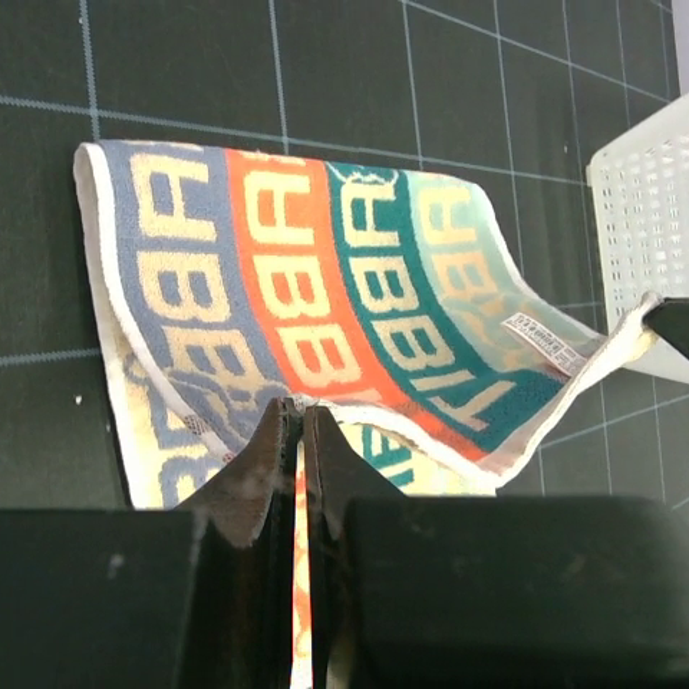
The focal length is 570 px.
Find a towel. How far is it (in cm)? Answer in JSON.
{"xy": [361, 290], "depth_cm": 31.3}
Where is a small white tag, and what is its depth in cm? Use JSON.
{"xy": [551, 348], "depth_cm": 27.4}
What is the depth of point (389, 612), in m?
0.032
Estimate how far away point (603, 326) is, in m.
0.507
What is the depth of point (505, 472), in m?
0.201
